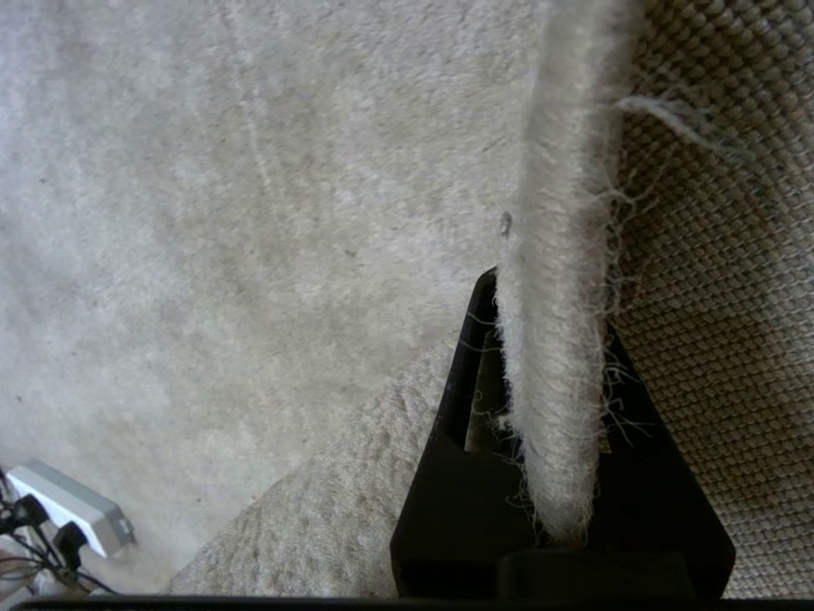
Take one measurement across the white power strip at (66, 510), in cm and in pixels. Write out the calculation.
True size ≈ 5.9 cm
Opposite edges: (57, 525), (84, 486)
Size in pixels = √((84 − 57)² + (525 − 486)²) = 47 px
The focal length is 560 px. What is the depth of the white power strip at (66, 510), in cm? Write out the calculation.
Distance = focal length × true size ÷ size in pixels = 560 × 5.9 ÷ 47 = 70.3 cm
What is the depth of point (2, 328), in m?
0.60
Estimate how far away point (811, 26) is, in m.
0.13
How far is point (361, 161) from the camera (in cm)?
24.9
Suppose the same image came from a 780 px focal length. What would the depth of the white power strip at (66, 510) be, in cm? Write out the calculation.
Distance = focal length × true size ÷ size in pixels = 780 × 5.9 ÷ 47 = 97.9 cm
